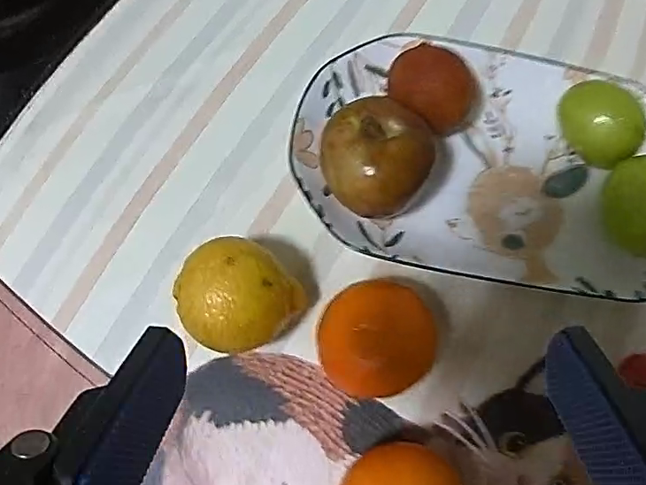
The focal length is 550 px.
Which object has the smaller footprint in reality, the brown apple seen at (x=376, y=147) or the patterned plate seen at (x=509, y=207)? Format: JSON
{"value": "brown apple"}
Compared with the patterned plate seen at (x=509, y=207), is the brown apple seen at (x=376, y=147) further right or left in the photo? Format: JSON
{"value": "left"}
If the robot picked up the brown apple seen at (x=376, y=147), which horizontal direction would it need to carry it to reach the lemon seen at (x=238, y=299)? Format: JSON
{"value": "left"}
